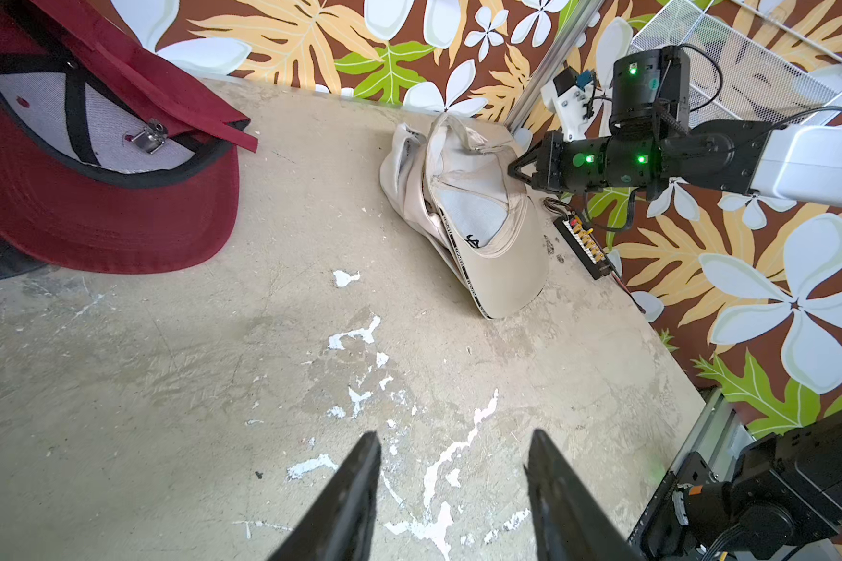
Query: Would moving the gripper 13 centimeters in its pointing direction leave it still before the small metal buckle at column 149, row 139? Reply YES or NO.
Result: YES
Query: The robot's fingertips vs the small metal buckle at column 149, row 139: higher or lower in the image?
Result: Lower
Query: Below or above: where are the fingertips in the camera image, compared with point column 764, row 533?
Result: Above
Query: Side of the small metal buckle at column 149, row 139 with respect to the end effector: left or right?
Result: Left!
